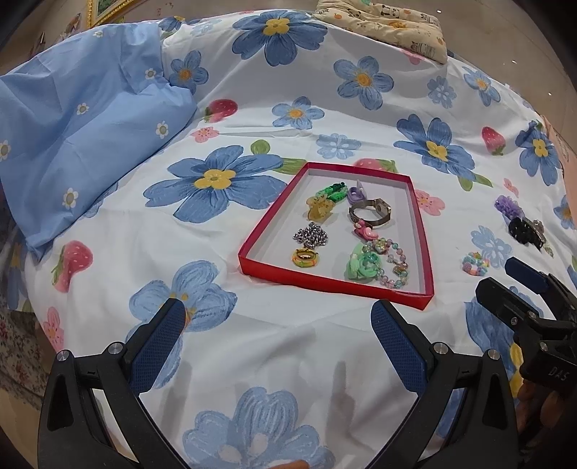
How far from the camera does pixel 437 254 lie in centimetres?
24.7

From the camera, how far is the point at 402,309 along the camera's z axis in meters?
0.168

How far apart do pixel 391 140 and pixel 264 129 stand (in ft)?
1.154

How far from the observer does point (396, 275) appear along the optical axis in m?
0.229

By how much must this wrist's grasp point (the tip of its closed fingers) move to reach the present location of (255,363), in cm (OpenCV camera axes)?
(-1.5, 5.2, 0.5)

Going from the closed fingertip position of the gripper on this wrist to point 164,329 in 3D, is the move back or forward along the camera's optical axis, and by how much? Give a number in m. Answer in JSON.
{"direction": "back", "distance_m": 0.049}

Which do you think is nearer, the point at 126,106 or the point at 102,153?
the point at 102,153

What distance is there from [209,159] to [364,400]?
510mm

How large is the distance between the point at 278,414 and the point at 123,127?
637 millimetres

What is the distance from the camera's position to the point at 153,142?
1.605 feet

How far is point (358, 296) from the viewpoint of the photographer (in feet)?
0.637

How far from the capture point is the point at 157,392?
0.124 m

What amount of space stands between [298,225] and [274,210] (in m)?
0.040

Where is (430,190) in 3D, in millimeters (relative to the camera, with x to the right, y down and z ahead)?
(310, -96, 369)

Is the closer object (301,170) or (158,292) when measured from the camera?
(158,292)

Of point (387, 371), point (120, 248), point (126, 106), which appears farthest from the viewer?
point (126, 106)

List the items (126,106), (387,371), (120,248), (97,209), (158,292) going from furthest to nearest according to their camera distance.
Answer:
(126,106) > (97,209) > (120,248) > (158,292) > (387,371)

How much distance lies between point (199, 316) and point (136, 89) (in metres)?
0.771

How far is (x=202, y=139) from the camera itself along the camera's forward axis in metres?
0.545

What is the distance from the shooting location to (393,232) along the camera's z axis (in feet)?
0.947

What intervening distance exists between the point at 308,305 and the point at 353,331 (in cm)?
4.4

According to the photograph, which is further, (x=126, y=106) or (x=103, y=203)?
(x=126, y=106)

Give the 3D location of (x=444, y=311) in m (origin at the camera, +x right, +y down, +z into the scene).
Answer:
(0.150, 0.067, 0.152)

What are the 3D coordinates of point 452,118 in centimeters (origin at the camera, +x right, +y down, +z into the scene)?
(55.3, -37.6, 46.5)

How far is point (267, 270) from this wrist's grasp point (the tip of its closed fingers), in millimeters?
100

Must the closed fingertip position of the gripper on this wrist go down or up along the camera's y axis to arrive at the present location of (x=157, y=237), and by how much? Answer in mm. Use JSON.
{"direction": "up", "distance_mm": 34}

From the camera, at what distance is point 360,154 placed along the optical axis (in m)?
0.481
